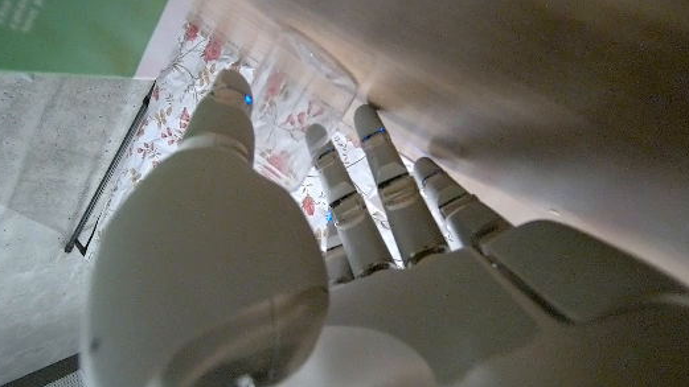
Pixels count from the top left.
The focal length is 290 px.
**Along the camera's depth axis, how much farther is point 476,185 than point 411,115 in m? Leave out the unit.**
0.056

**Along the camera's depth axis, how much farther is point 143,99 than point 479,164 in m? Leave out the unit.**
0.743

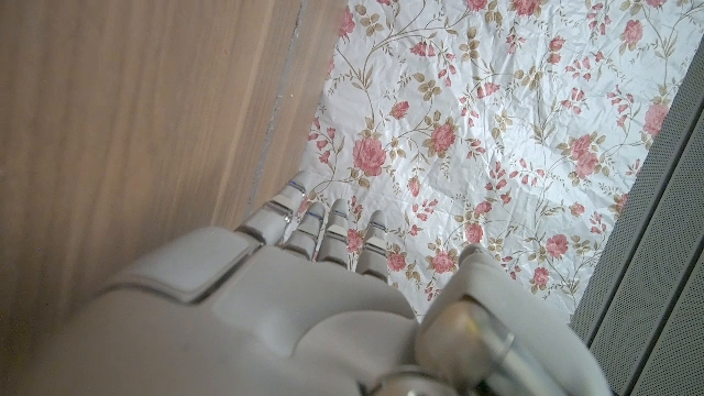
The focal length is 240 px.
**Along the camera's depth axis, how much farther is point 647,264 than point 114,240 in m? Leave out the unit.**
0.965

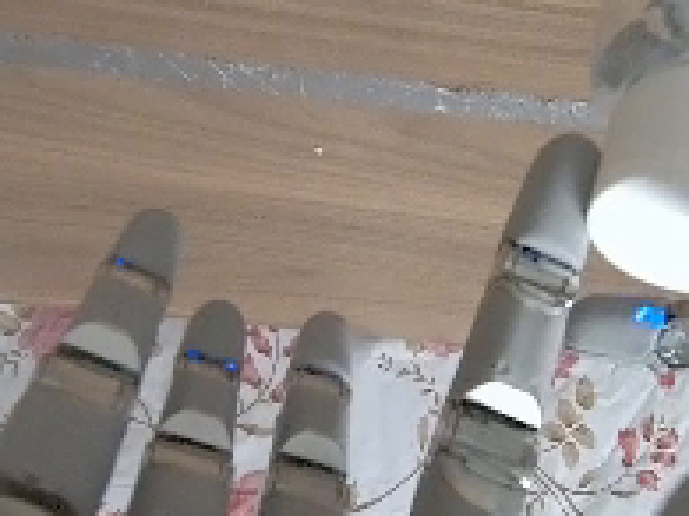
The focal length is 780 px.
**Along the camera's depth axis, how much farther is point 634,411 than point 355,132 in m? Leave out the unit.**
0.211

